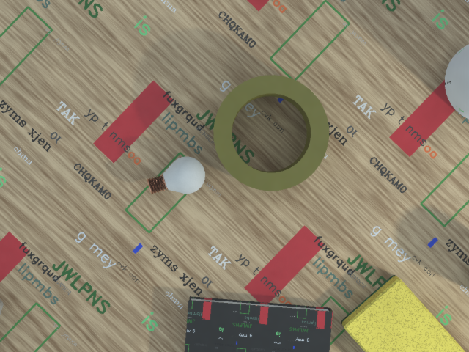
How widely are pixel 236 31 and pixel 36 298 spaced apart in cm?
33.9

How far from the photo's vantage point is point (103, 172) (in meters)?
0.893

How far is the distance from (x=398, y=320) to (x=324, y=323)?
7.3 cm

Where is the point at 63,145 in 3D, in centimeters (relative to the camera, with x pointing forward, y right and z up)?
(89.2, -17.3, 3.1)

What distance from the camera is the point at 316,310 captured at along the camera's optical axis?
0.876m

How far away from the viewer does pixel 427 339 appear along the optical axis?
2.852 feet

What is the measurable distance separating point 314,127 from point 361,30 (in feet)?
0.400

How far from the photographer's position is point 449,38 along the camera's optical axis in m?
0.889

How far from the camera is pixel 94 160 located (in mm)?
893

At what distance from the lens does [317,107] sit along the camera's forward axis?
0.843 meters

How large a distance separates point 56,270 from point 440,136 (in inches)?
16.25

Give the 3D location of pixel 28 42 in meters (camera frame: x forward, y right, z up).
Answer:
(0.889, -0.207, 0.134)

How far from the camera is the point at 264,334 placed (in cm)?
87.6

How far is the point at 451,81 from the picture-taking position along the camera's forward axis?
858 millimetres

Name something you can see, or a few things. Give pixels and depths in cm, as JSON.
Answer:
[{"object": "bulb", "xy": [179, 177], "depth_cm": 85.7}]
